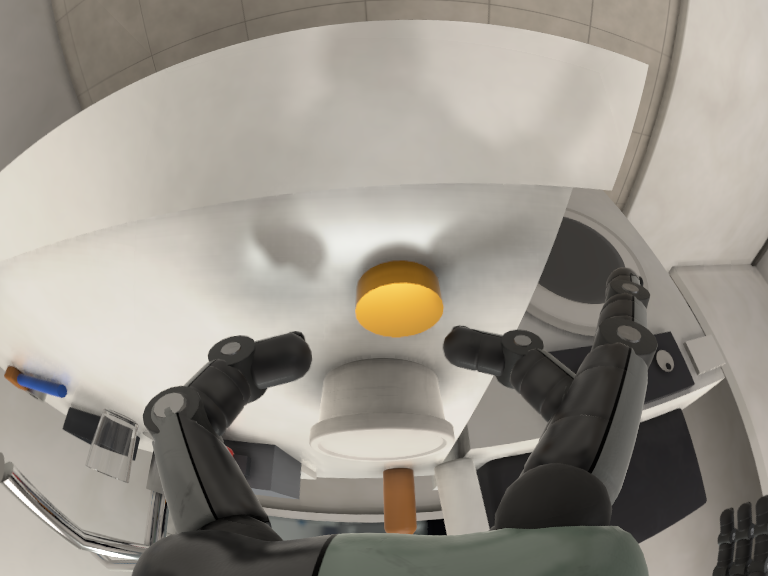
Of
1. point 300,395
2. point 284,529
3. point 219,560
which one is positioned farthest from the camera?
point 284,529

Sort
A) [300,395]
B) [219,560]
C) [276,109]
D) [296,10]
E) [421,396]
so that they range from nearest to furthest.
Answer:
[219,560]
[276,109]
[421,396]
[300,395]
[296,10]

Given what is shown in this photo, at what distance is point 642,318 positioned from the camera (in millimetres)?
71

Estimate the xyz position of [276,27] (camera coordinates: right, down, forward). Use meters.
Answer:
(-0.290, -0.702, 0.623)

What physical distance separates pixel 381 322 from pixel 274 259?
2.01 inches

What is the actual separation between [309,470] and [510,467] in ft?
1.143

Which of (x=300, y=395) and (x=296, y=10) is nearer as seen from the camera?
(x=300, y=395)

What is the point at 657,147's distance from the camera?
79.5 centimetres

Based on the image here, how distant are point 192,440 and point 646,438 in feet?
2.487

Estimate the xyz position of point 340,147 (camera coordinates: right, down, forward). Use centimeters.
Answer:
(-1.0, -3.3, 6.9)

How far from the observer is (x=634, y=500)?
37.4cm

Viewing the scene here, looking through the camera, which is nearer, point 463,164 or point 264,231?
point 463,164

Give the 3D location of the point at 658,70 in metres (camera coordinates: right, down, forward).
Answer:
(0.945, -0.748, 0.616)

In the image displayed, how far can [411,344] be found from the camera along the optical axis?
0.558 ft

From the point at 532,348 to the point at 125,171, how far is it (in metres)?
0.141

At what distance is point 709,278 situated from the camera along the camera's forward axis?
46.59 inches

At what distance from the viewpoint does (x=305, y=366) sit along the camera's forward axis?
4.49 inches

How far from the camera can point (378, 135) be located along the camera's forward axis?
0.219 feet

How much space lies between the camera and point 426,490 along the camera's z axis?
1172 mm

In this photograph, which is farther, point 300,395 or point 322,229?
point 300,395

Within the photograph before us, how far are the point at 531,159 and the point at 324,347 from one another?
138mm

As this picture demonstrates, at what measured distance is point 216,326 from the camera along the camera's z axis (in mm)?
155
